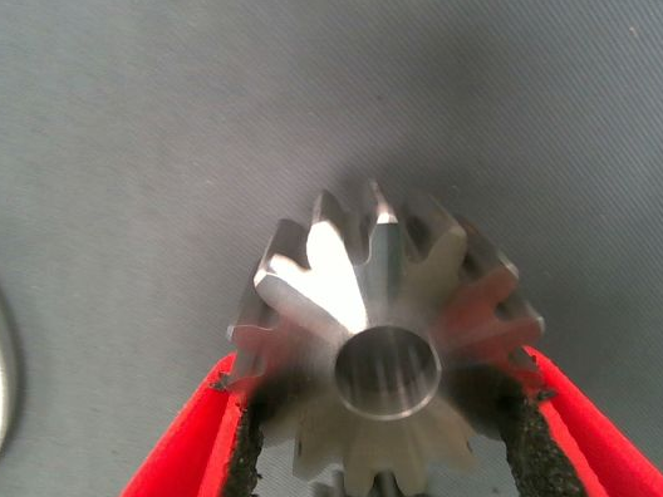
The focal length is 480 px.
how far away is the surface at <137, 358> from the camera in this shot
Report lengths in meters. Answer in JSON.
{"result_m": 0.137}
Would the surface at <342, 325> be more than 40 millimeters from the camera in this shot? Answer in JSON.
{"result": true}
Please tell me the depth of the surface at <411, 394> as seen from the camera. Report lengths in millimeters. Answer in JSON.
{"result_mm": 77}
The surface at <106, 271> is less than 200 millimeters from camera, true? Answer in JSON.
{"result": true}
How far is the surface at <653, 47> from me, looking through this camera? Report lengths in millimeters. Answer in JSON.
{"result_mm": 113}
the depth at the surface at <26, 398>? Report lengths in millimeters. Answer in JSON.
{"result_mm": 138}
